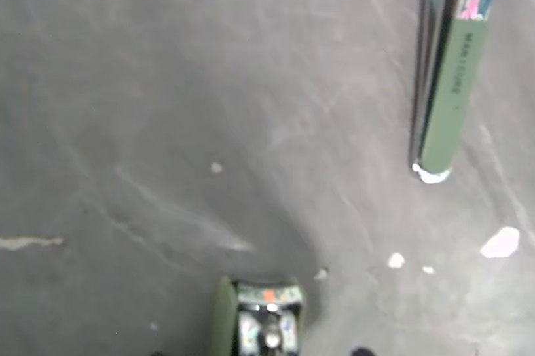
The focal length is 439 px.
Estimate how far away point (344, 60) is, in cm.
9.8
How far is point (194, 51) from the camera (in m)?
0.087
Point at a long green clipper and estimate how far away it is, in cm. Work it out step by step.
Location: (452, 48)
Edge pixels: (417, 48), (484, 53)
Size in the image = sqrt((484 - 417)**2 + (53 - 48)**2) = 67 px
Physical size ~ 1.7 cm
Depth = focal length * physical size / size in the image = 439 * 1.7 / 67 = 11.1 cm
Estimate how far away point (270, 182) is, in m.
0.097
